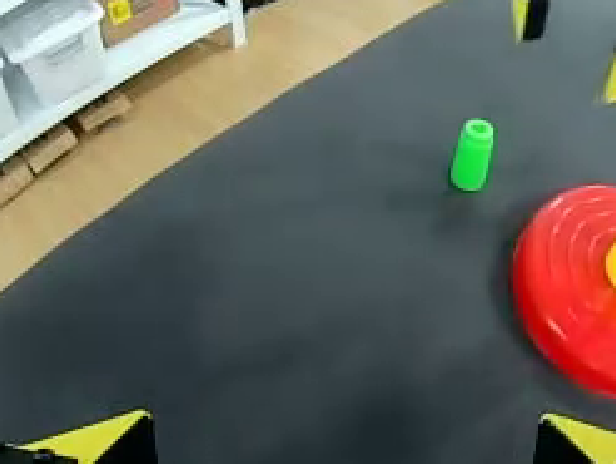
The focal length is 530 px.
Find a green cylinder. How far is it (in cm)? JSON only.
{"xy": [477, 144], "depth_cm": 37.9}
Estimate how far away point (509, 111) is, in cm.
47.7
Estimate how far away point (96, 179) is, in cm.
140.0
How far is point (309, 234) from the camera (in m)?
0.39
